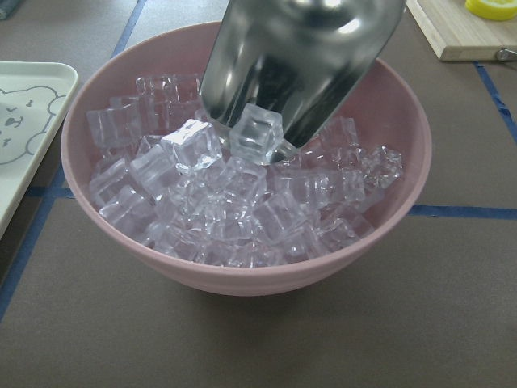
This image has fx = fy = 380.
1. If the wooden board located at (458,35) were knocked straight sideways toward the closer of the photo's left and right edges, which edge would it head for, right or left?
Right
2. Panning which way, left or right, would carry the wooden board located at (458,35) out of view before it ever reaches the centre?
Left
